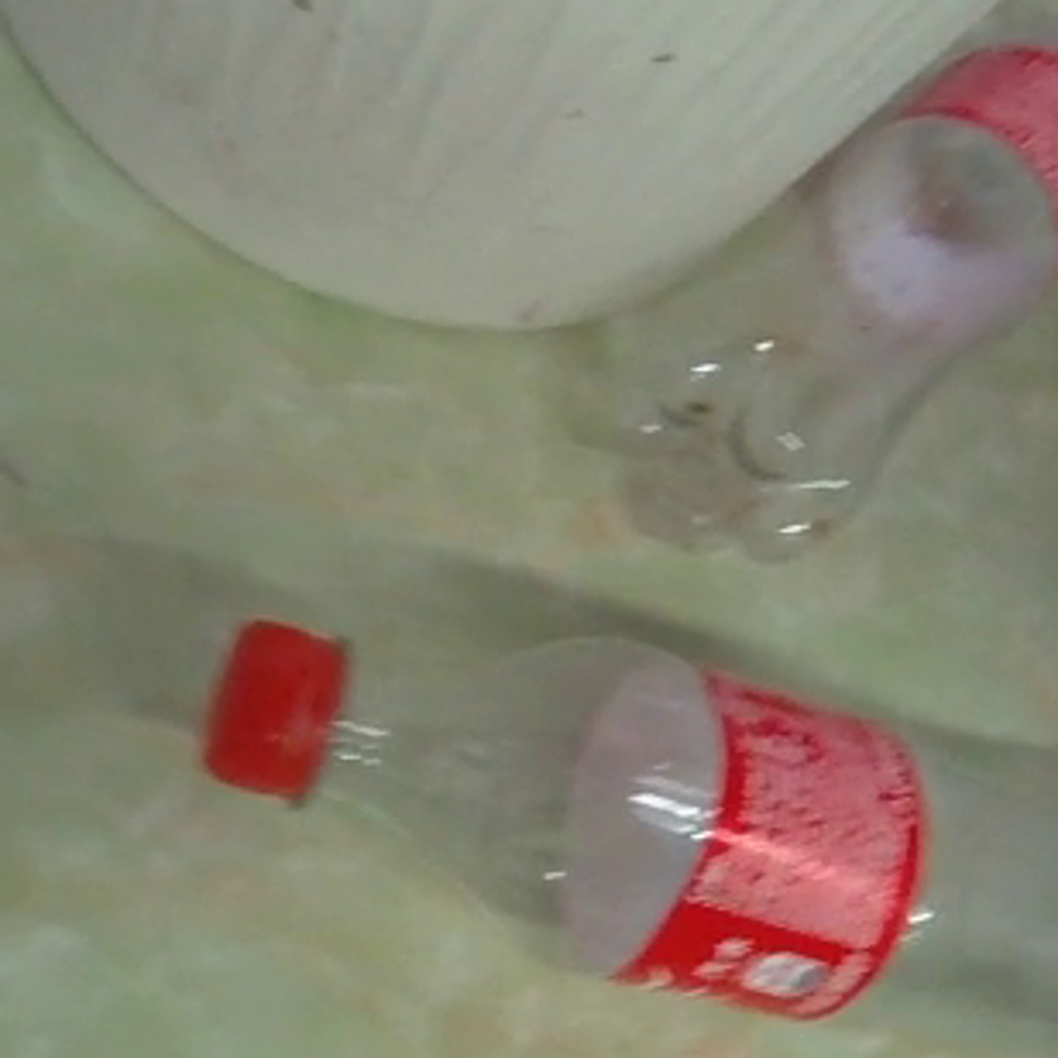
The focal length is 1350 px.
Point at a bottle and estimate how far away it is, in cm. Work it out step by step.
Pixel: (692, 829)
Opposite edges: (717, 994), (798, 703)
Apparent size = √((798 - 717)² + (994 - 703)²) = 302 px
Actual size ≈ 5.6 cm
Distance from the camera = focal length · actual size / apparent size = 1350 · 5.6 / 302 = 25.0 cm
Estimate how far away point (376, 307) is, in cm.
31.3
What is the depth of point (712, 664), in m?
0.318
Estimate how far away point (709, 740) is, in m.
0.239
